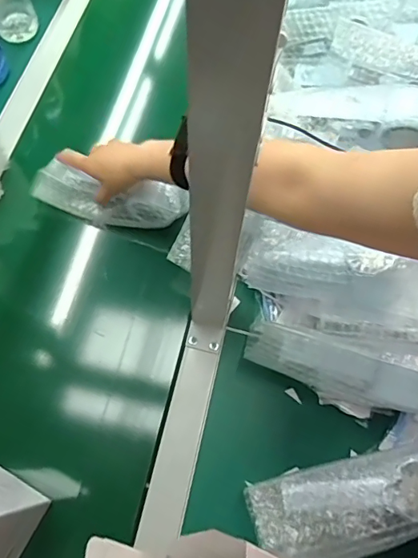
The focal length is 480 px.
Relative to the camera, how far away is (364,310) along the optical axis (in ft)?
1.716

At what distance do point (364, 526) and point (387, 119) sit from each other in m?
0.394

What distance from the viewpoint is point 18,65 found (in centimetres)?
76.0

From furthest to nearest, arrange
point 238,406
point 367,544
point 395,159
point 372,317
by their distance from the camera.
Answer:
point 238,406 > point 372,317 > point 367,544 > point 395,159

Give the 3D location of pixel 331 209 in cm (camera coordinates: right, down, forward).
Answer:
(8.8, -5.2, 34.4)

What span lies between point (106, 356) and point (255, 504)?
1.697 meters

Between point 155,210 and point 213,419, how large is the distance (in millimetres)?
253

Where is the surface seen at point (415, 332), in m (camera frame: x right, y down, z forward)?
(0.215, 0.052, 0.511)

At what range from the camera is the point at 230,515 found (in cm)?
53.5

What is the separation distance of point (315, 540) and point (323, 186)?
309 mm

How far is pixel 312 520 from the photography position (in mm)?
453

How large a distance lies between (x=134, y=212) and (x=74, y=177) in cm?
9.4

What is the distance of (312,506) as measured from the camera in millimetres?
470

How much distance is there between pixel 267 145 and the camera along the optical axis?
0.405m

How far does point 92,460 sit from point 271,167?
74.0 cm

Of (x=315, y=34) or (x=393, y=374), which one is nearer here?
(x=393, y=374)

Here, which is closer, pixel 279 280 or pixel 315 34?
pixel 279 280

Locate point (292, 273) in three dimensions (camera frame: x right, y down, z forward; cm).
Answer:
(8.8, -0.9, 51.0)

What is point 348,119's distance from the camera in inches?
21.02

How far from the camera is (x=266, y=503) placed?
0.468m

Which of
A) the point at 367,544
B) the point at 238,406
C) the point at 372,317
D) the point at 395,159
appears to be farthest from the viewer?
the point at 238,406

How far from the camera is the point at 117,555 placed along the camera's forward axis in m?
0.341
